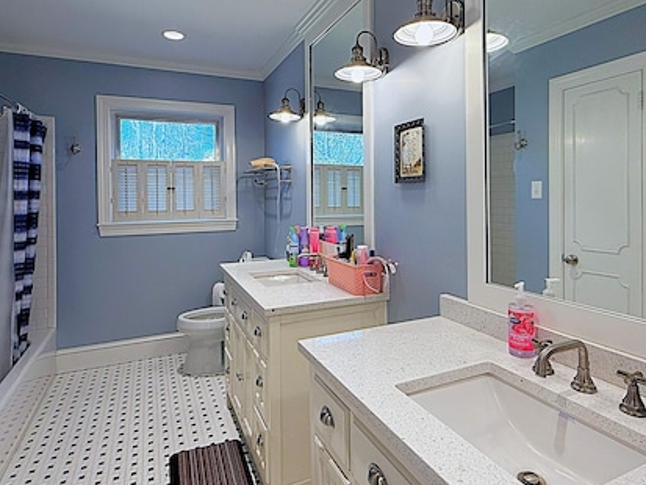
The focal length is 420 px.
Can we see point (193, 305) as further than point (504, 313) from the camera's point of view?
Yes

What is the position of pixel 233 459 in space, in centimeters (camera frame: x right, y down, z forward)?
(-45, 108, 227)

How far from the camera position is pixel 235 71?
11.8 feet

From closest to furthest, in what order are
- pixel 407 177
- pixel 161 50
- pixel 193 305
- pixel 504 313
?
pixel 504 313 < pixel 407 177 < pixel 161 50 < pixel 193 305

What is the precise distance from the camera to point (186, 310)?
3733 millimetres

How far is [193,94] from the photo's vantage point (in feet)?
11.6

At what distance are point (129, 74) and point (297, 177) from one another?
5.66 ft

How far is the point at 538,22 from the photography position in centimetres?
120

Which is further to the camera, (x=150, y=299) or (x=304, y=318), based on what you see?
(x=150, y=299)

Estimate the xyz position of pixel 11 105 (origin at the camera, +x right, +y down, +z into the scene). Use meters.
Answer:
(-2.26, -1.01, 2.98)

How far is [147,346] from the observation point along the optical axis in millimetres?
3618

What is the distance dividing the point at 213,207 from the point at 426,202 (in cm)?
252

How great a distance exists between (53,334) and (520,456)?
336 centimetres

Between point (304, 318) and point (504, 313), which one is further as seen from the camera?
point (304, 318)

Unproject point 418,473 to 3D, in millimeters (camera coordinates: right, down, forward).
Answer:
(173, 409, 805)

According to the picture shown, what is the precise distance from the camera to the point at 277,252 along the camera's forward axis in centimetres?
348

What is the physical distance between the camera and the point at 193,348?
129 inches

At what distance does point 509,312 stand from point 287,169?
225 centimetres

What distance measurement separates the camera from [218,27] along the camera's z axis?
8.80 feet

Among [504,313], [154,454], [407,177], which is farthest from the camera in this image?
[154,454]

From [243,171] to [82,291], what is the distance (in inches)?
63.2

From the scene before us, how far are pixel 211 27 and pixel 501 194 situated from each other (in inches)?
90.1

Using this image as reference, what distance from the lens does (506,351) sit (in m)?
1.26
